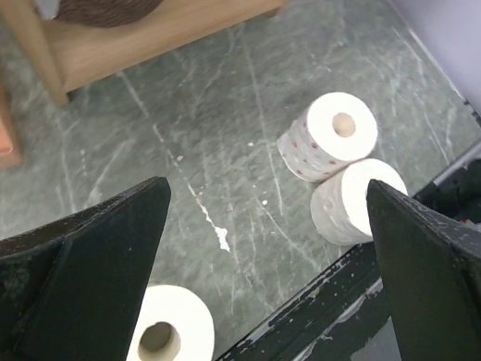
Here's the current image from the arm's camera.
If we keep only the pixel columns to the right of the bare white roll at column 334, row 133's center, is the plain white roll at column 174, row 330's center kept?
no

If this image were a map with north pointing down, which of the bare white roll at column 334, row 133 or the plain white roll at column 174, row 330 would lie further north?
the plain white roll

Viewed from the camera, which direction does the bare white roll at column 334, row 133 move if it trades places with the plain white roll at column 174, row 330: right or left?
left

Sweeping your gaze up the frame from its lower edge, which would you notice first, the plain white roll at column 174, row 330 or the bare white roll at column 334, row 133?
the plain white roll

